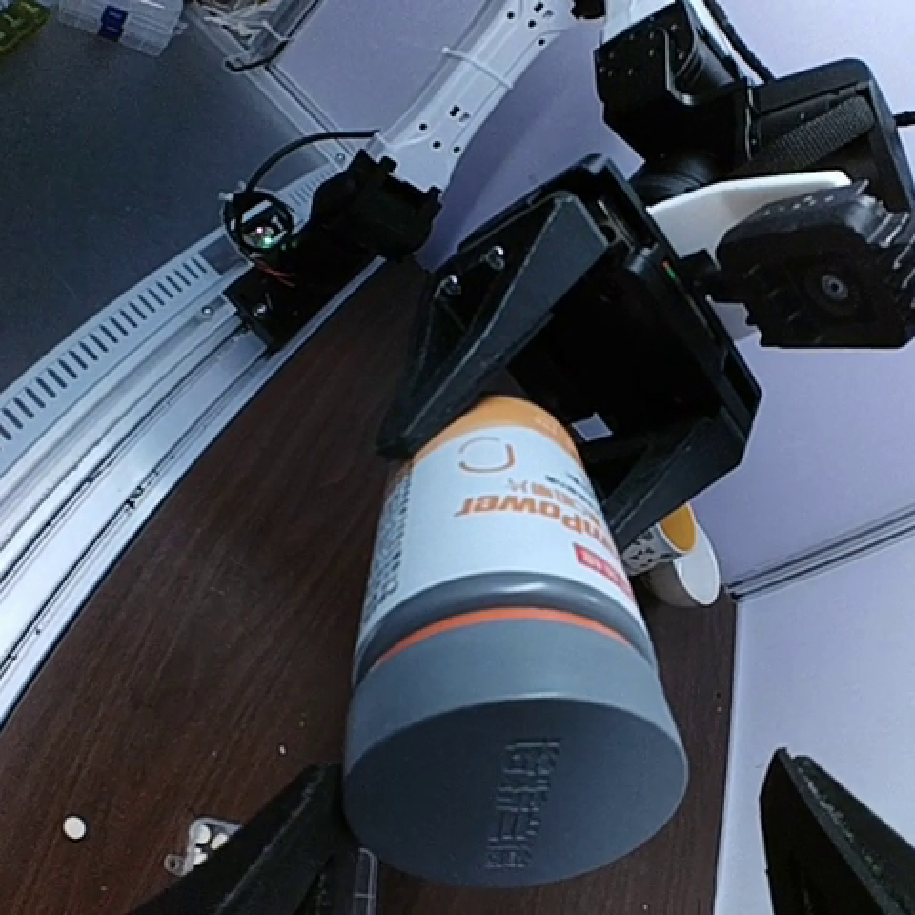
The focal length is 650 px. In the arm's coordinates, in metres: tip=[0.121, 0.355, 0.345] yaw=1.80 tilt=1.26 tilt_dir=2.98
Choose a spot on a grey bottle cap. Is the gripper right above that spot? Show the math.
Grey bottle cap: pixel (517, 753)
Where the gripper would land: (561, 798)
Gap right in the image ≈ -0.021 m
Gap up in the image ≈ 0.003 m
Image right, in the arm's axes = (cos(yaw), sin(yaw)) = (cos(1.80), sin(1.80)) = (-0.227, 0.974)
Image up, in the arm's axes = (-sin(yaw), cos(yaw)) = (-0.974, -0.227)
Move = gap right × image right + gap up × image up = -0.021 × (-0.227, 0.974) + 0.003 × (-0.974, -0.227) = (0.002, -0.021) m
Goal = tip + move = (0.121, 0.355) + (0.002, -0.021) = (0.123, 0.334) m
Distance to move = √(0.002² + (-0.021)²) = 0.021 m
Lined up (within 0.02 m)? 0.021 ≥ 0.02, so no
